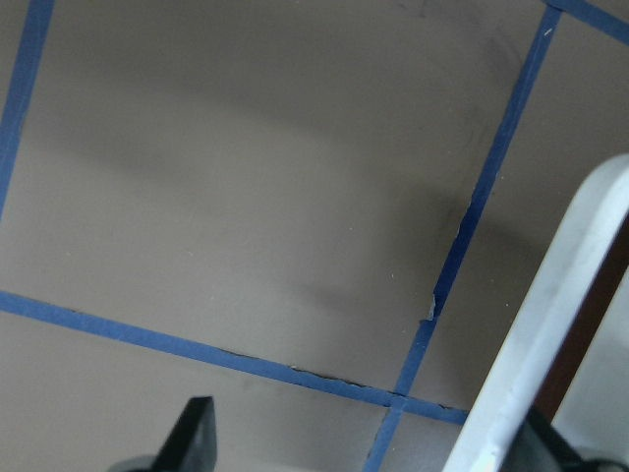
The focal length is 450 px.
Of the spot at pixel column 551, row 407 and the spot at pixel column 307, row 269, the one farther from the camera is the spot at pixel column 307, row 269.
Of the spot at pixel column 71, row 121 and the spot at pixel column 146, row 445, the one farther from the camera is the spot at pixel column 146, row 445.
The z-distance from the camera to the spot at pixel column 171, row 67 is 8.7 inches.
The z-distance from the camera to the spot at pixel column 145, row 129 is 8.9 inches.
